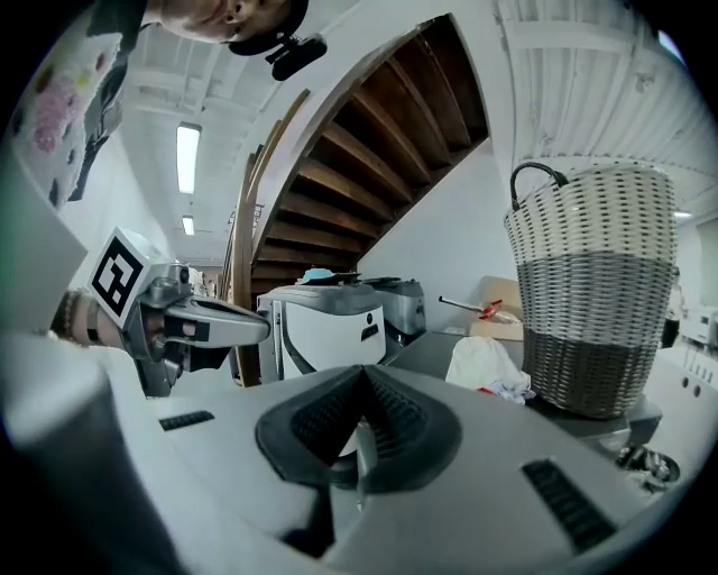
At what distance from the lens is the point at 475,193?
1388 millimetres

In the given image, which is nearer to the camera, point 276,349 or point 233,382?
point 276,349

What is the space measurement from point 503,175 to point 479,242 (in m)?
0.76

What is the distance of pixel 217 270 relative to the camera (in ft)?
16.10

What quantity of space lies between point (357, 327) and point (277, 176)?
1.11 meters

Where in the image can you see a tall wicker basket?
(595, 302)

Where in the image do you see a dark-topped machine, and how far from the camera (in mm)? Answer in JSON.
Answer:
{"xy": [433, 349], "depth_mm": 555}

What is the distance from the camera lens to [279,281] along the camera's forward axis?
1.74 m

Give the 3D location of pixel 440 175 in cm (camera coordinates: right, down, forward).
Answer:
(78.0, -108.7, 151.2)

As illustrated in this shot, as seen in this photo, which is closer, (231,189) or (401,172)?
(401,172)

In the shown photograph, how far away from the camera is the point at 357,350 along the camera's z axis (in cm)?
70.6

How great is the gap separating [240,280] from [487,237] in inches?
88.41

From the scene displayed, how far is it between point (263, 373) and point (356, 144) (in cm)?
159.1

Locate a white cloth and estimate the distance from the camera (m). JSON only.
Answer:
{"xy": [485, 366], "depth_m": 0.333}

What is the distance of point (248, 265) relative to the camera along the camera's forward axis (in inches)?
50.02

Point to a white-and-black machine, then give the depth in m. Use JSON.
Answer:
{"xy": [324, 326], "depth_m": 0.639}

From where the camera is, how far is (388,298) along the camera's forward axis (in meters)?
1.31

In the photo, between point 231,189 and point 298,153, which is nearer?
point 298,153

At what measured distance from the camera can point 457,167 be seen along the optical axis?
1.44m

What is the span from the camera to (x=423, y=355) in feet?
1.70

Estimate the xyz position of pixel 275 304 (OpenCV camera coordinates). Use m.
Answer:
(-0.433, 0.121, 0.745)
